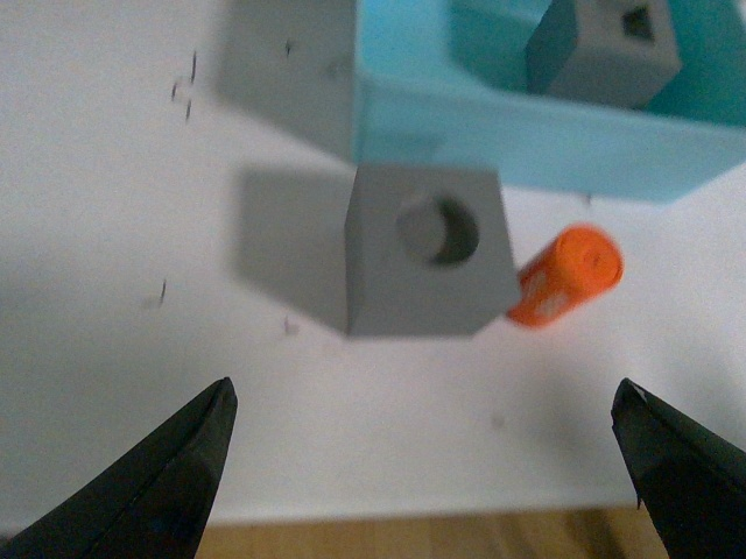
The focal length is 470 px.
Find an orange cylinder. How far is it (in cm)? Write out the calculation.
Position in the image: (581, 264)
Opposite edges: (544, 248), (576, 305)
Apparent size = √((576 - 544)² + (305 - 248)²) = 65 px
Real size ≈ 4.1 cm
Distance = focal length · real size / apparent size = 470 · 4.1 / 65 = 29.6 cm
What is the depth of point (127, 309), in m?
0.304
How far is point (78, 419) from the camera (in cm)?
27.5
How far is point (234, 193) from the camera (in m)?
0.349
